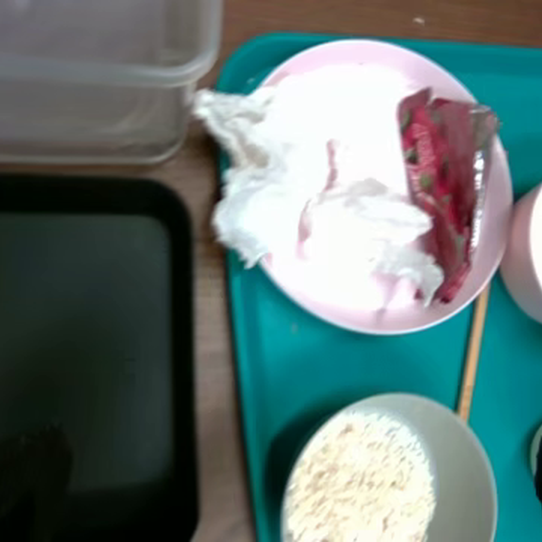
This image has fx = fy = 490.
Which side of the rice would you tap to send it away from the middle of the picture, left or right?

left

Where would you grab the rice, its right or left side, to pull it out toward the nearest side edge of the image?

right

